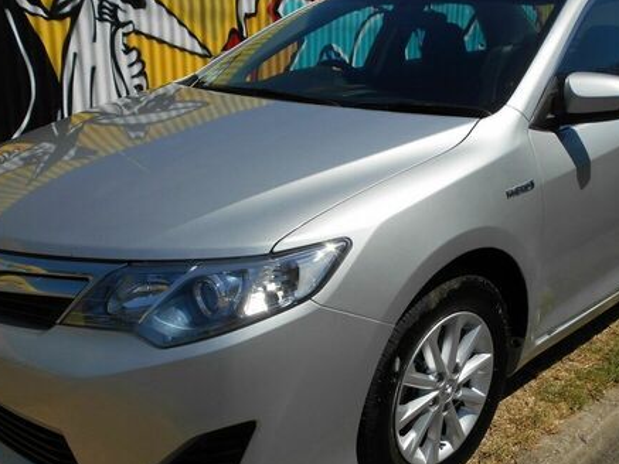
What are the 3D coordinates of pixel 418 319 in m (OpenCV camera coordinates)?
(0.30, 0.24, 2.10)

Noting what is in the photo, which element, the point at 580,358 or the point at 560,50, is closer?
the point at 560,50

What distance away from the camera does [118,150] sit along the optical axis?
97.3 inches

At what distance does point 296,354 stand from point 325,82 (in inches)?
60.4

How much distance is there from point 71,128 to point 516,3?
1.75 metres

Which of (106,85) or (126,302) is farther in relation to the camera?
(106,85)

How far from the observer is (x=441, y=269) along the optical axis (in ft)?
7.05

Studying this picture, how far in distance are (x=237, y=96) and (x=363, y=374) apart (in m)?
1.47

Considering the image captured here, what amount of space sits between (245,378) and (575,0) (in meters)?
2.03

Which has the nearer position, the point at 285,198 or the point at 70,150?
the point at 285,198

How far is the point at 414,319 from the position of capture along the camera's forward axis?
6.85 feet

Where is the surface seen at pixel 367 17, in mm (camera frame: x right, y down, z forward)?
(252, -922, 3357)

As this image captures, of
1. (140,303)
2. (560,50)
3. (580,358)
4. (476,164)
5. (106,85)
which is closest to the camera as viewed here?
(140,303)

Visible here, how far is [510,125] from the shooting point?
8.09 ft

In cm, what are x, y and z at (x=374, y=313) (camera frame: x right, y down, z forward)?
(17, 21, 194)

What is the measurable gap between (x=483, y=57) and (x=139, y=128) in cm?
126

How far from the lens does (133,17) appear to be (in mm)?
6220

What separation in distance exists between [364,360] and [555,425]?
116 centimetres

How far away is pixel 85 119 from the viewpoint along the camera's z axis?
117 inches

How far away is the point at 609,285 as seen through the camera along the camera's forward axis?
3.06 meters

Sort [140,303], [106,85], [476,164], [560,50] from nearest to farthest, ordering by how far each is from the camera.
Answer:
[140,303] → [476,164] → [560,50] → [106,85]

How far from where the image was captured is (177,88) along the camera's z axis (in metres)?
3.38

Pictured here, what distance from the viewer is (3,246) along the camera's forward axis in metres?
2.07
